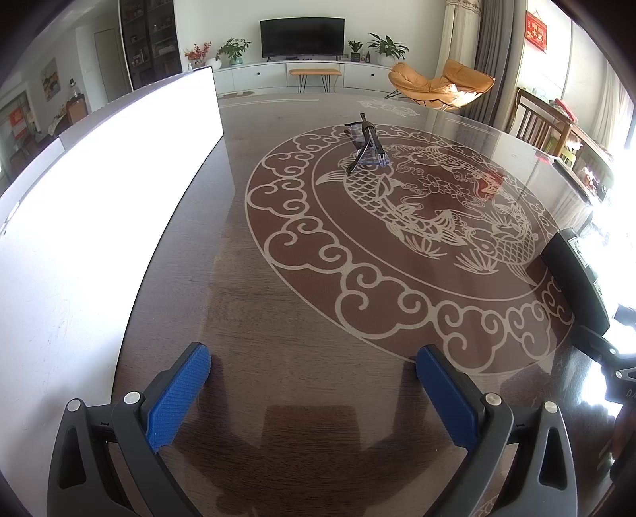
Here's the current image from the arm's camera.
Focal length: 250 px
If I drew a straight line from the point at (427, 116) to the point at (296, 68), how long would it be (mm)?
2423 mm
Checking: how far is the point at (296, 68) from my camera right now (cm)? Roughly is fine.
187 cm
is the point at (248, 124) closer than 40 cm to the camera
yes
